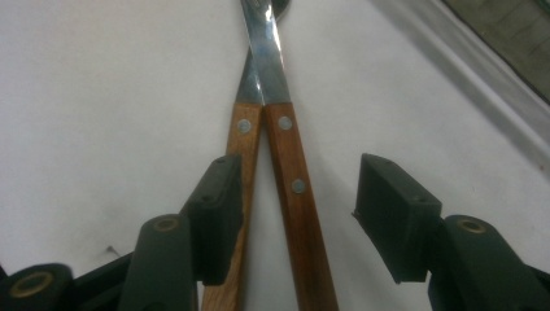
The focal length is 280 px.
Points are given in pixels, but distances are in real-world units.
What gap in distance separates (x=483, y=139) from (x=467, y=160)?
1.2cm

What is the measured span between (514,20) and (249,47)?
0.368 feet

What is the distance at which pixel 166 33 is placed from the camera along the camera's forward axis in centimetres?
14.4

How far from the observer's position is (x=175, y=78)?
141 millimetres

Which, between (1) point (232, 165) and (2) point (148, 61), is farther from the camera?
(2) point (148, 61)

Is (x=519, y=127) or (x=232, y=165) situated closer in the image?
(x=232, y=165)

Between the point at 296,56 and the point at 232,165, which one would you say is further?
the point at 296,56

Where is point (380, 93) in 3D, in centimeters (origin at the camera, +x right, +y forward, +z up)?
(5.1, 13.6, 3.0)

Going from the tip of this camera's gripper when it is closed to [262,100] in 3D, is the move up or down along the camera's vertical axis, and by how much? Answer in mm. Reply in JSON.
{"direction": "up", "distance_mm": 32}

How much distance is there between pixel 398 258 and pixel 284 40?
0.111m

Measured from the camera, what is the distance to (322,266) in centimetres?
11.4

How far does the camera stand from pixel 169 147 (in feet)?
0.452

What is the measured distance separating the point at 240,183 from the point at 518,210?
0.415 feet

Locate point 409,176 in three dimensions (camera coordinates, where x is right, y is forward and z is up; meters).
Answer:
(0.039, 0.082, -0.006)

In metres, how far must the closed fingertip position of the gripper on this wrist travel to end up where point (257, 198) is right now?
0.030

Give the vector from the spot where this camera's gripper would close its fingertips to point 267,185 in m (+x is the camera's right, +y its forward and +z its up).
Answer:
(-0.012, 0.021, -0.008)

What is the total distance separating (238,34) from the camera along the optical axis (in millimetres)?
142

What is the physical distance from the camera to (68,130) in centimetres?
14.1

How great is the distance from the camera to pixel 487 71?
13.3 centimetres

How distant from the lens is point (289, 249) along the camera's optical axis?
0.397 ft

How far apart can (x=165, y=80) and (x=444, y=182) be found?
143mm

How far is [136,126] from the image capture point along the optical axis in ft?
0.458

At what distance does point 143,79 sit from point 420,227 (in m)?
0.138

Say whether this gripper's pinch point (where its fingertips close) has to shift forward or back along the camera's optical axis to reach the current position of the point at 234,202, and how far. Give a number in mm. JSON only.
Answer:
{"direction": "back", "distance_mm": 30}

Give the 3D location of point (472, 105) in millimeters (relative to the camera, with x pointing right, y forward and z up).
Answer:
(94, 132, 24)
